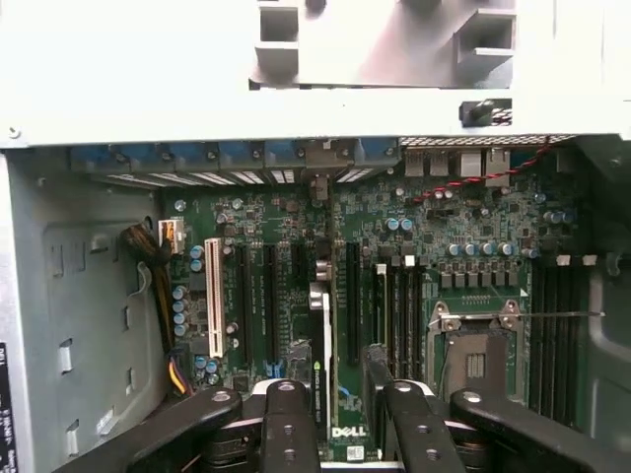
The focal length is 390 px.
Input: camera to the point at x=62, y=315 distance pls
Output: 6.7 in
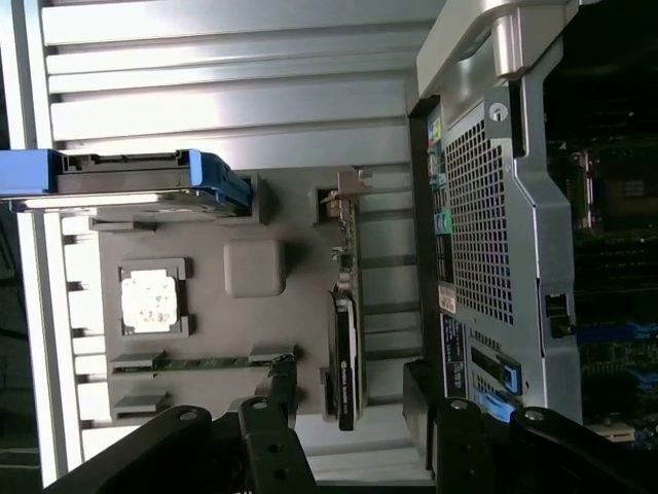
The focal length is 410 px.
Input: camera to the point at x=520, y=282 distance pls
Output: 7.6 in
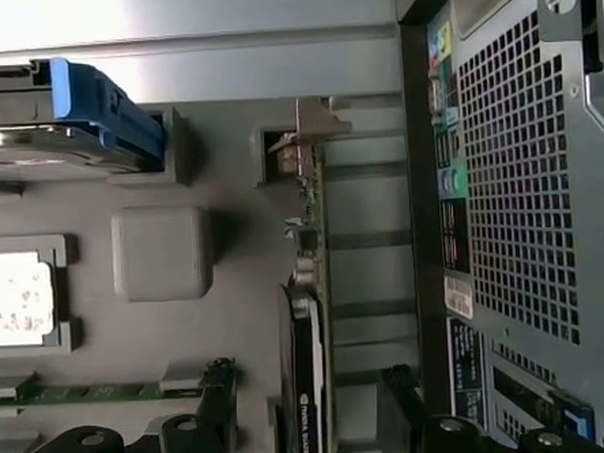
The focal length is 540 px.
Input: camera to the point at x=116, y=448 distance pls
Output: 3.7 in
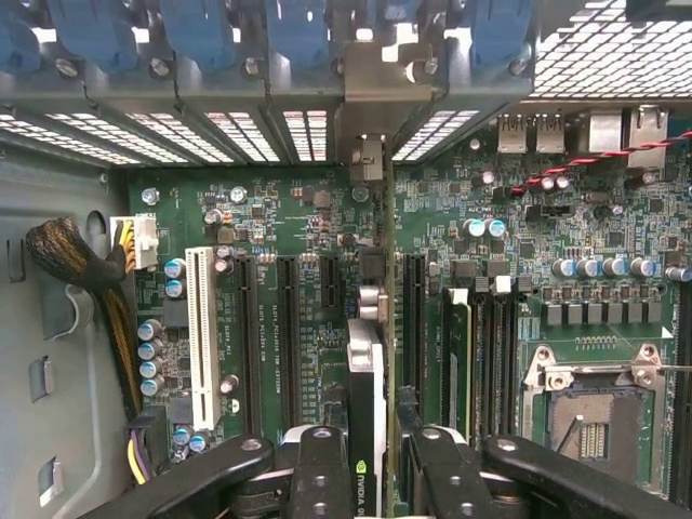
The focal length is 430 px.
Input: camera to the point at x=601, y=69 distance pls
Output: 5.6 in
